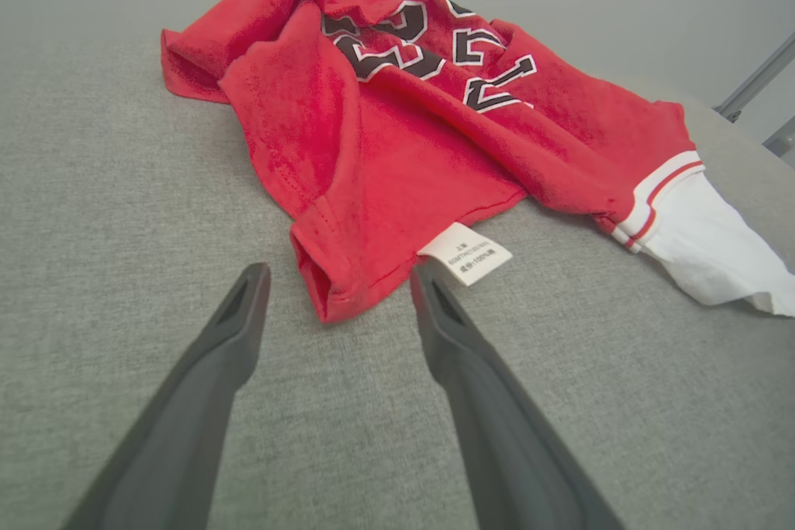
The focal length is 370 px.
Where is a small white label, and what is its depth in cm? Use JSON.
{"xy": [466, 251], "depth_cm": 15.2}
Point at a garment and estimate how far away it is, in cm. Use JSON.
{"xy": [420, 117], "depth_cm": 23.5}
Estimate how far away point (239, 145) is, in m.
0.196
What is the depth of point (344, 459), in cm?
12.1
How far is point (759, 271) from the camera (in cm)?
21.0
